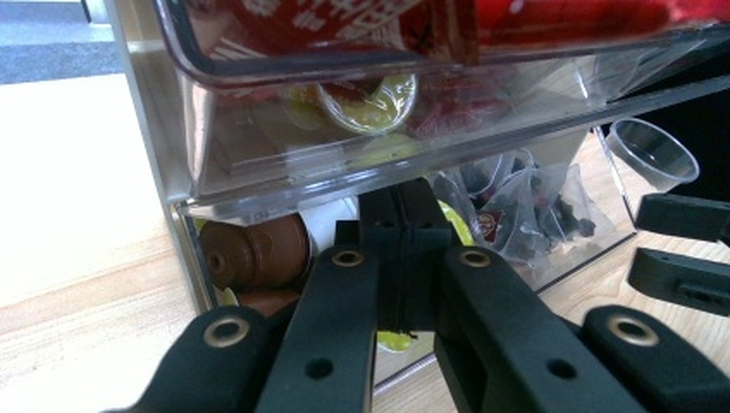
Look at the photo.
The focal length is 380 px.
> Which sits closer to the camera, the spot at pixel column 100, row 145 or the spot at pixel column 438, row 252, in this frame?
The spot at pixel column 438, row 252.
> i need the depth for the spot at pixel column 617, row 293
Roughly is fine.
31cm.
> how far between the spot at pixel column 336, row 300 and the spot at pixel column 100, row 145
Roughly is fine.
30cm.
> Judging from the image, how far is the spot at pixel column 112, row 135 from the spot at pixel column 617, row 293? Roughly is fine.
43cm.
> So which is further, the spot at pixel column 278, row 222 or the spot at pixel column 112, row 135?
The spot at pixel column 112, row 135.
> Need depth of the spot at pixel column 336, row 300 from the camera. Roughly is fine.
7cm.
